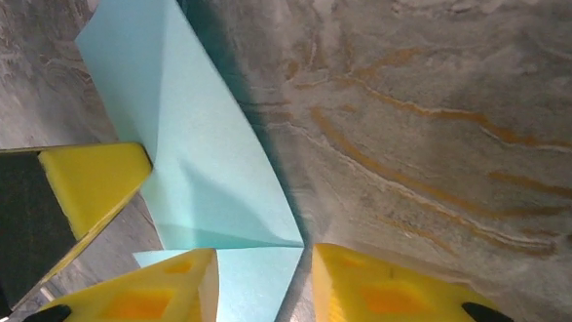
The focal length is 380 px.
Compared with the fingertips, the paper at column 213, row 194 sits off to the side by 0.018 meters left.
